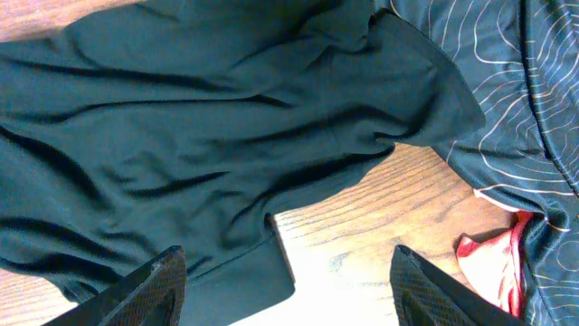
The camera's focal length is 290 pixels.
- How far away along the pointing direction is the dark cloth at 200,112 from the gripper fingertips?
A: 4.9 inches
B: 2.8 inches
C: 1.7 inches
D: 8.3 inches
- D: 8.3 inches
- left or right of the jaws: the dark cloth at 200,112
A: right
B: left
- B: left
